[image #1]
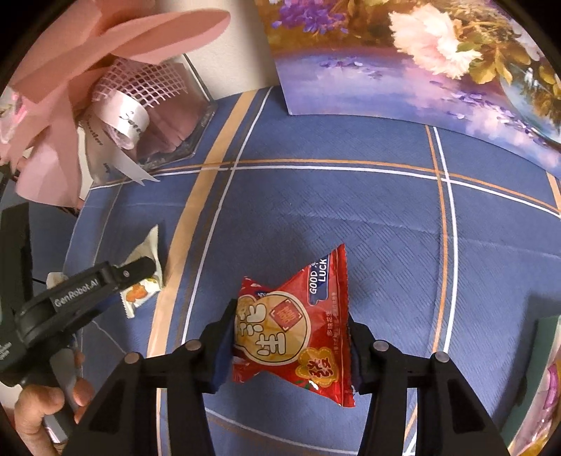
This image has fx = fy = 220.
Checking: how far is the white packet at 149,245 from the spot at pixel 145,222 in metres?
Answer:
Around 0.058 m.
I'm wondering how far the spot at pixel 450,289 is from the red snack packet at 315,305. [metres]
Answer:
Around 0.105 m.
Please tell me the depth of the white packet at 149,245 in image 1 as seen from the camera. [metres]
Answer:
Around 0.183 m.
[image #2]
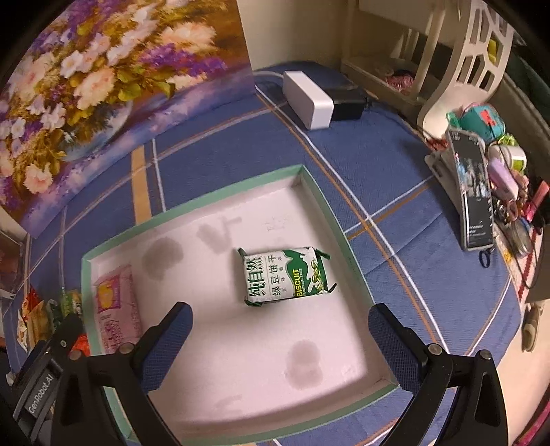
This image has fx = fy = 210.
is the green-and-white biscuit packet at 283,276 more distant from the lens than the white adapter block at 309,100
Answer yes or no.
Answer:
No.
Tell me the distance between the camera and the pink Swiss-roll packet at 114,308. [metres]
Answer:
Around 0.153 m.
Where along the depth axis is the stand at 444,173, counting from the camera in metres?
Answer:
Around 0.227 m.
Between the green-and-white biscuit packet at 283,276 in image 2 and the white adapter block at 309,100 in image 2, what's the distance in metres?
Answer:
Around 0.221 m.
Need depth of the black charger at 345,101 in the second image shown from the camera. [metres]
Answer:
Around 0.236 m.
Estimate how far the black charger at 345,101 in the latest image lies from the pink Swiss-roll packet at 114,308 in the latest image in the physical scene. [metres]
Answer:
Around 0.372 m.
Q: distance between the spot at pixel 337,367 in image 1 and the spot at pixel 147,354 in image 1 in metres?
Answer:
Around 0.190 m.
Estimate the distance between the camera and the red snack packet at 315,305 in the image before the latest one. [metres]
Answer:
Around 0.094 m.
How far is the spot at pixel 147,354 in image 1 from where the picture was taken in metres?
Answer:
Around 0.164 m.
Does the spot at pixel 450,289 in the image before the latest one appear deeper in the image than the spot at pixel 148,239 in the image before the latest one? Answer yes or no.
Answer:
No.
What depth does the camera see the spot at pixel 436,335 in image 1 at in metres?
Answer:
Around 0.110 m.
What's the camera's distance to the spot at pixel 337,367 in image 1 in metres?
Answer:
Around 0.081 m.
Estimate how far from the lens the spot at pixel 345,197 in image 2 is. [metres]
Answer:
Around 0.223 m.
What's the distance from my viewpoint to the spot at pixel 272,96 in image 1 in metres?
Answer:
Around 0.232 m.
